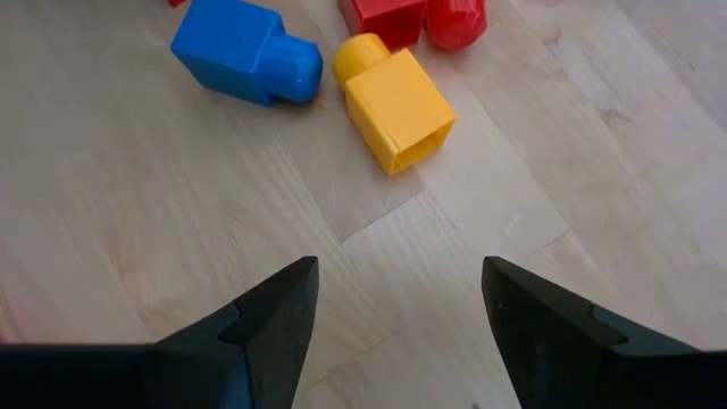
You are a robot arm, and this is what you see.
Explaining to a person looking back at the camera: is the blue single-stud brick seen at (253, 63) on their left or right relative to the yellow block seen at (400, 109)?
right
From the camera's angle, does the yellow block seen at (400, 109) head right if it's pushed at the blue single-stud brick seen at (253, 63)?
no
